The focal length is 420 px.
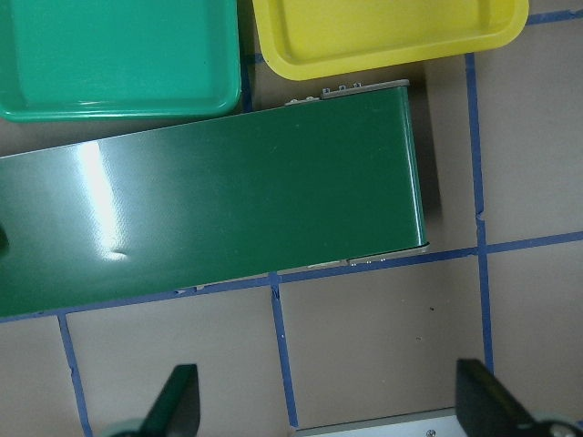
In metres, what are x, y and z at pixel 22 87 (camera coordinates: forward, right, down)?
(0.437, -0.281, -0.136)

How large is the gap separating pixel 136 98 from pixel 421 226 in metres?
0.317

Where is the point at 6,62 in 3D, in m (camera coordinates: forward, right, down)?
(0.425, -0.290, -0.158)

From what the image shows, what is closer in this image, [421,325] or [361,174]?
[361,174]

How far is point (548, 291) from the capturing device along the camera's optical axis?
487 millimetres

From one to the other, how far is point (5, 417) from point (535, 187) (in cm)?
66.9

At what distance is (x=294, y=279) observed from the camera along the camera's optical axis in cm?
47.9

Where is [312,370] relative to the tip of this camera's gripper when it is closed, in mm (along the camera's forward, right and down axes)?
(337, 11, 120)

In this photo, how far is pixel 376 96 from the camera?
0.380 metres

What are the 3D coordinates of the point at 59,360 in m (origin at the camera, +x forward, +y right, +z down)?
(0.490, -0.271, 0.164)

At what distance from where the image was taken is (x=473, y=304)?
0.488 metres

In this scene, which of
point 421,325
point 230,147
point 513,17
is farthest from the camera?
point 421,325

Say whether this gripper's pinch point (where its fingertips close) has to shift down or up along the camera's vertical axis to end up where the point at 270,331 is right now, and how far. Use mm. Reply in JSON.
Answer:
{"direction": "down", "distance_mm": 73}

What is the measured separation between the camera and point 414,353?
49.6 centimetres

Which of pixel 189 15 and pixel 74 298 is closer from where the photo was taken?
pixel 74 298

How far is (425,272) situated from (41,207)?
400 millimetres

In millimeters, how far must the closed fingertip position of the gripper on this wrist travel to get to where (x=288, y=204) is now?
244

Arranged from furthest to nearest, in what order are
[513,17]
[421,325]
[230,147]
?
[421,325]
[513,17]
[230,147]

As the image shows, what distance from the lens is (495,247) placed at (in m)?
0.477

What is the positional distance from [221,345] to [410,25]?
15.96 inches

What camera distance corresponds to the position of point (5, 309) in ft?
1.315

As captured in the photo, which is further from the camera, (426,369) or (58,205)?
(426,369)

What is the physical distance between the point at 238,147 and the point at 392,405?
14.00 inches

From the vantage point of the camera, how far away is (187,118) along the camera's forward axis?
442mm

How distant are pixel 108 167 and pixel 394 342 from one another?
0.361 m

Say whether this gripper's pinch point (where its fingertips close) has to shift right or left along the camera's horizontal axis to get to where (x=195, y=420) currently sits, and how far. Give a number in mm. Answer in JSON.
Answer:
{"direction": "left", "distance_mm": 44}

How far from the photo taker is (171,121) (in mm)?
446
